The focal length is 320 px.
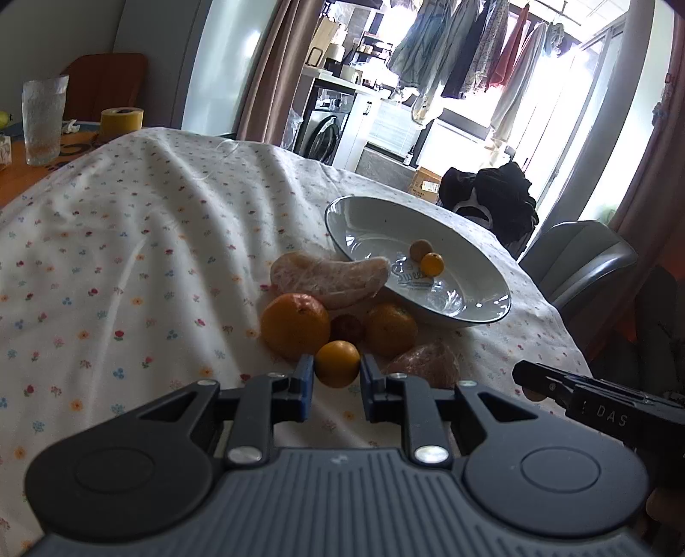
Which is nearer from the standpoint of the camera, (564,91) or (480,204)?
(480,204)

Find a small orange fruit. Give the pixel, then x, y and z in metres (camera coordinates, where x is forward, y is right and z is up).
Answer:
(337, 363), at (0.133, 0.000, -0.033)

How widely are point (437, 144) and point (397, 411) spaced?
287.6cm

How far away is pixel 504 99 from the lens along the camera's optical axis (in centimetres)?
157.2

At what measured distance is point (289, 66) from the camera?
1.068m

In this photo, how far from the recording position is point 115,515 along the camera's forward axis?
34 millimetres

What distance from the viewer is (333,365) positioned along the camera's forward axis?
5.24 inches

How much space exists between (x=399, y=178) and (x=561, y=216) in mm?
1756

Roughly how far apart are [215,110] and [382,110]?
202.8cm

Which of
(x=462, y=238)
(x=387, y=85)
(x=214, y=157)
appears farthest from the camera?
(x=387, y=85)

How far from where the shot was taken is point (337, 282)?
215mm

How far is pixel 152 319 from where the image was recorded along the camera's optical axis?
177 millimetres

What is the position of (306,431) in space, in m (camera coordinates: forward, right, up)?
(0.158, -0.017, -0.078)

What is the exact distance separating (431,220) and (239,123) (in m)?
1.046

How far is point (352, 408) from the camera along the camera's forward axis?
18.0 cm

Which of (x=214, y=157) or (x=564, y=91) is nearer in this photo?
(x=214, y=157)

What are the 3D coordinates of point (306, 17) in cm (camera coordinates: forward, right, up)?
(93.8, -12.3, 108.4)

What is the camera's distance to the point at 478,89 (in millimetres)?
1683
